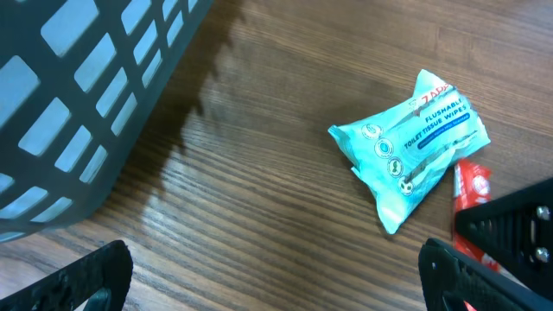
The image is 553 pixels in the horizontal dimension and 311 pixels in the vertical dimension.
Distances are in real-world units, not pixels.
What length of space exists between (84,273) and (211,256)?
124mm

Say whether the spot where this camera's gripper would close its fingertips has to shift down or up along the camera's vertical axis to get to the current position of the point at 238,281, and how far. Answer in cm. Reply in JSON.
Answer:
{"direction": "down", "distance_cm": 4.9}

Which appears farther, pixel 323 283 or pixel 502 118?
pixel 502 118

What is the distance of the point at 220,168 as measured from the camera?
21.4 cm

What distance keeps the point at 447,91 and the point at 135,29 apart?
0.21 meters

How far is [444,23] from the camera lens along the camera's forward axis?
0.30 m

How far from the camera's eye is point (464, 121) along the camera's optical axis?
209mm

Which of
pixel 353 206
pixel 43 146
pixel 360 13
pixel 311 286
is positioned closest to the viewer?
pixel 43 146

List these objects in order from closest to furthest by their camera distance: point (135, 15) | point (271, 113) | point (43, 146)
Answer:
point (43, 146) → point (135, 15) → point (271, 113)

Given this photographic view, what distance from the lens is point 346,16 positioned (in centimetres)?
29.3

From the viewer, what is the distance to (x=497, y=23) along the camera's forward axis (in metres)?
0.31

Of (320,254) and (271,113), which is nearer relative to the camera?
(320,254)

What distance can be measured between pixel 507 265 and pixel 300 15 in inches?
10.50

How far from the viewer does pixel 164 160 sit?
8.35 inches

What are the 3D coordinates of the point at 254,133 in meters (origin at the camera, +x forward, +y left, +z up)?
(0.228, 0.019, 0.018)

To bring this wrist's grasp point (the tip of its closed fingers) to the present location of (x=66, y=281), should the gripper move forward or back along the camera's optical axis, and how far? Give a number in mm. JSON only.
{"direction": "back", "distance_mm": 29}

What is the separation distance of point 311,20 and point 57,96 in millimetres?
244

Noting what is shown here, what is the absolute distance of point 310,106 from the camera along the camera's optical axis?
24.4 centimetres

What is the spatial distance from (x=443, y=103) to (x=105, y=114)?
22.2cm

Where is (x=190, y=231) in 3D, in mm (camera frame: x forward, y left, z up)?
(194, 60, -52)

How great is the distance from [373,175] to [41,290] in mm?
178

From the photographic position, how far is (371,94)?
256mm

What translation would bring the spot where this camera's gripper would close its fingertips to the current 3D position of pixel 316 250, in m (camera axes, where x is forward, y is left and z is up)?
(0.103, -0.029, -0.033)

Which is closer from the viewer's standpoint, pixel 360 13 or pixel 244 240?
pixel 244 240

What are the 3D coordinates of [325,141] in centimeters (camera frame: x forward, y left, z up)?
(23.2, -4.0, 1.2)

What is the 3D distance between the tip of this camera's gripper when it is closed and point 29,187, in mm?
103

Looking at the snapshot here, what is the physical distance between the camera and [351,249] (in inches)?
7.90
